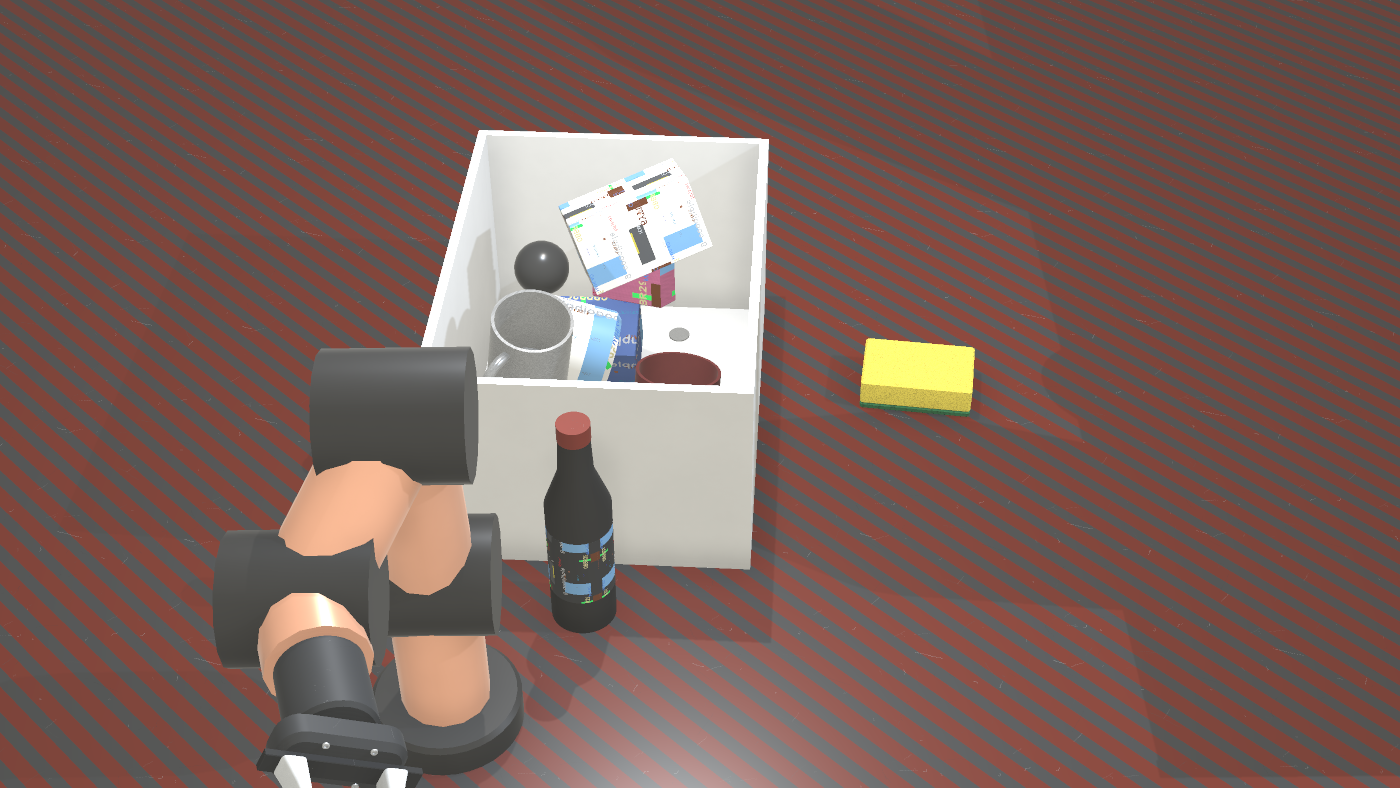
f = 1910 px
The sponge near (917, 377) lies at roughly 2.0m from the camera.
The z-distance from the camera to the spot at (721, 411) is 1.7m.
The depth of the mug near (530, 331) is 1.8m.
Taking depth into account, the mug near (530, 331) and the sponge near (917, 377) are 0.4m apart.
The photo places the box near (635, 226) at a depth of 1.8m.
The straight-line distance between the bottle near (579, 533) and the box near (635, 226) is 0.3m.
The z-distance from the camera to the spot at (23, 89) is 2.5m.
